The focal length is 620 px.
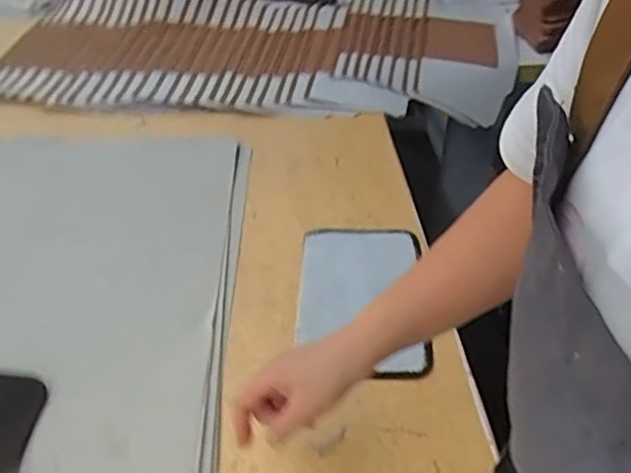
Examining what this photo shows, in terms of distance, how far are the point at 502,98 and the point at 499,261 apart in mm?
690

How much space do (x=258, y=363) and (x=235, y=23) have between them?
2.607 feet

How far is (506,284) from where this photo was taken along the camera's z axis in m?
0.46

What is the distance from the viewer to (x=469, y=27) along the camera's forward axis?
1174 mm

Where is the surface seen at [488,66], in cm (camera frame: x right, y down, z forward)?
(30.2, -29.8, 106.9)

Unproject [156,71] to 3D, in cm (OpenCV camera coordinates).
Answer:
(-27.3, -28.3, 105.3)

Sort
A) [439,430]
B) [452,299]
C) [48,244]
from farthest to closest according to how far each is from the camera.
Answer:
[48,244]
[439,430]
[452,299]

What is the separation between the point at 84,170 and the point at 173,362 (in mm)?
294

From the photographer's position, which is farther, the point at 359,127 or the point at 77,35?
the point at 77,35

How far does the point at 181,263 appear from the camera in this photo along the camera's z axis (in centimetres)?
82.9

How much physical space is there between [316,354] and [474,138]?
0.98m

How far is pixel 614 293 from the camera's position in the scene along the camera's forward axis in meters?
0.21

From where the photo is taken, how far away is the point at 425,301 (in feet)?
1.52

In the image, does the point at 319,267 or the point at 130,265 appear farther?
the point at 130,265

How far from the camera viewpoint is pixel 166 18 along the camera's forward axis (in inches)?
46.38

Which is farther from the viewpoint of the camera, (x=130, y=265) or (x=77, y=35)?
(x=77, y=35)

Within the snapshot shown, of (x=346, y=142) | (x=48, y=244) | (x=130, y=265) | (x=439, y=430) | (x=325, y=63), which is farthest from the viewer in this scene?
(x=325, y=63)

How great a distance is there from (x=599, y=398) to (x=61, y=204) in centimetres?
66.3

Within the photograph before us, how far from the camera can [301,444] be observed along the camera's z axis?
0.55 metres

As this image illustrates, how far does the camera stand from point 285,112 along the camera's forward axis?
0.97 m

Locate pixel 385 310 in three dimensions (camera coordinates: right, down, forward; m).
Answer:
(0.053, 0.056, 0.466)

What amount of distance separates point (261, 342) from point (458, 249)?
254 millimetres

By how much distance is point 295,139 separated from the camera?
918 millimetres
